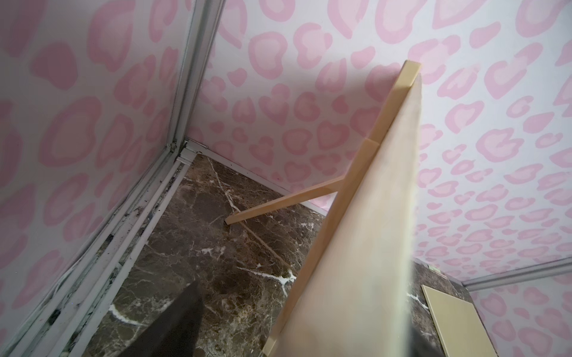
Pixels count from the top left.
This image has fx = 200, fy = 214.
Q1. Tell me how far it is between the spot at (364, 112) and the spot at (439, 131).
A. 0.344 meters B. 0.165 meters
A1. B

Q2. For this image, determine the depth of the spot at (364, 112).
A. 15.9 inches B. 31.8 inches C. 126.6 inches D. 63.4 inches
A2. A

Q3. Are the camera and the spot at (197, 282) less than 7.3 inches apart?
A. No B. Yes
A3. A

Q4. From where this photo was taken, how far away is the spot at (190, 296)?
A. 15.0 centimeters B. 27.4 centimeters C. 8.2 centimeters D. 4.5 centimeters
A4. C

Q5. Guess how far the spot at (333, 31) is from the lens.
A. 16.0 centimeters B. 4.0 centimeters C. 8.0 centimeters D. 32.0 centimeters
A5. D

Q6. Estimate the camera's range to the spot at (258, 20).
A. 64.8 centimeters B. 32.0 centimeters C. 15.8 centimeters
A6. B

